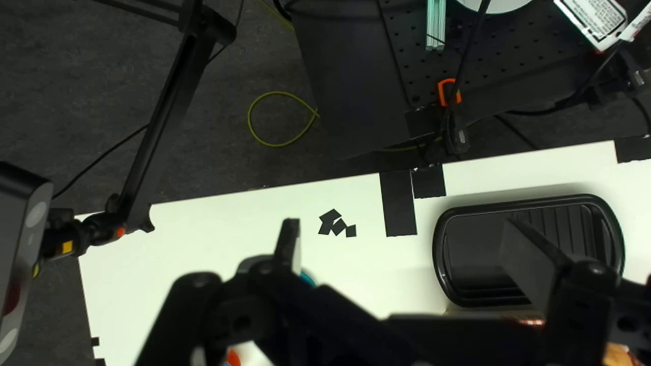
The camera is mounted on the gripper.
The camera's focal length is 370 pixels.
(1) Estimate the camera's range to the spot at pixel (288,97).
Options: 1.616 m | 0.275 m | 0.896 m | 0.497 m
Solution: 1.616 m
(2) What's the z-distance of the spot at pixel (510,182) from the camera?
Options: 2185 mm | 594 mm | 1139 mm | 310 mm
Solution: 594 mm
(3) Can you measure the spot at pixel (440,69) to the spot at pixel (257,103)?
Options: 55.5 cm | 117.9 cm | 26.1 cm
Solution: 117.9 cm
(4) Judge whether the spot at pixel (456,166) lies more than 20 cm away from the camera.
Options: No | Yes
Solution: Yes
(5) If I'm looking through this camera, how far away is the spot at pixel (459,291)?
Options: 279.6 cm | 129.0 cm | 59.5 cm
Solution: 59.5 cm
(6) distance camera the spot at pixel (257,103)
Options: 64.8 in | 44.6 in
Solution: 64.8 in
